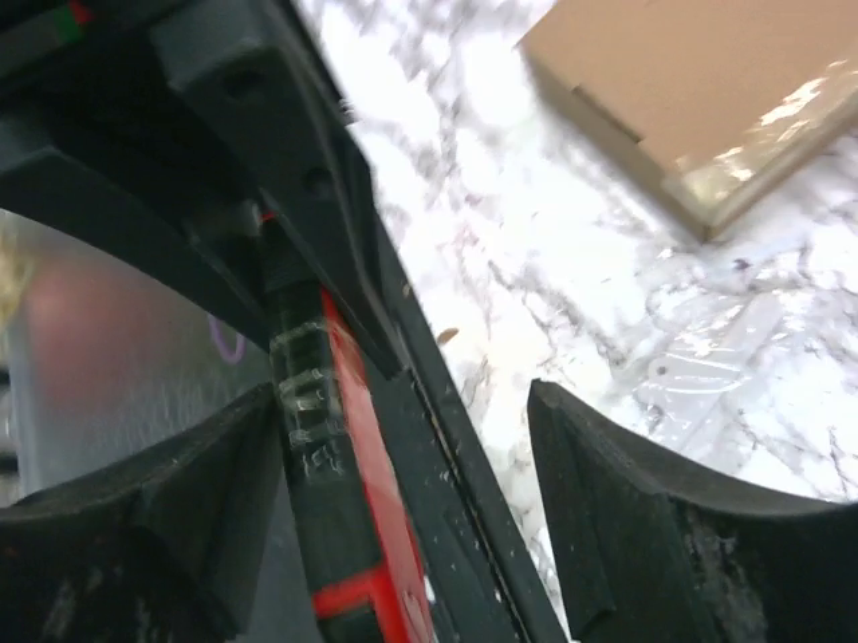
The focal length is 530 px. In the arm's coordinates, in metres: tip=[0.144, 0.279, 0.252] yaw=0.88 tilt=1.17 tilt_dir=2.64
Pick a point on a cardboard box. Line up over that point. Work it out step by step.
Cardboard box: at (707, 97)
Spot straight below the gripper: (572, 432)
Gap right in the picture ~ 0.106 m
Gap up in the picture ~ 0.185 m
Picture right, in the arm's axes = (cos(yaw), sin(yaw)) = (cos(0.88), sin(0.88)) = (0.637, 0.771)
Picture up, in the arm's axes = (-sin(yaw), cos(yaw)) = (-0.771, 0.637)
Move = gap right * picture right + gap up * picture up = 0.106 * (0.637, 0.771) + 0.185 * (-0.771, 0.637) = (-0.075, 0.200) m
Goal = tip + move = (0.144, 0.279) + (-0.075, 0.200) = (0.069, 0.479) m
Length of the move = sqrt((-0.075)**2 + 0.200**2) = 0.214 m
Already lined up (within 0.02 m)? 0.214 >= 0.02, so no
